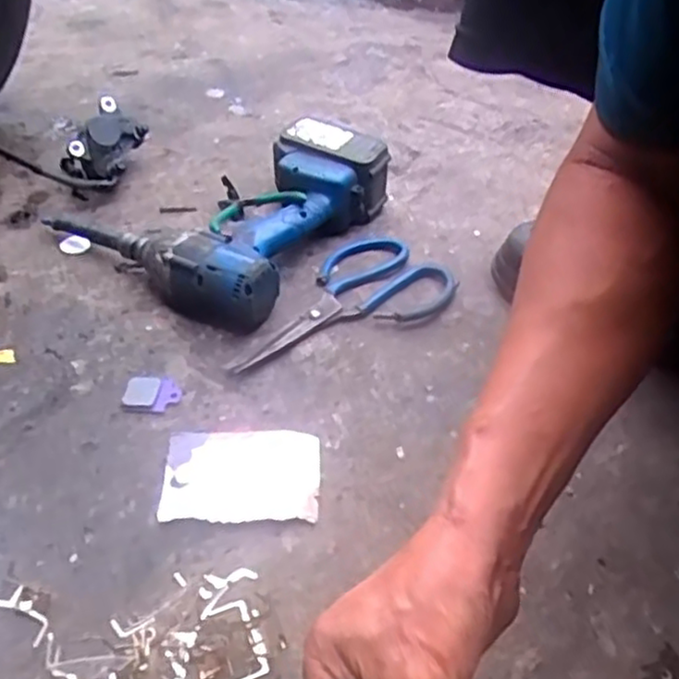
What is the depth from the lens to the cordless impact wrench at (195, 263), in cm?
68.0
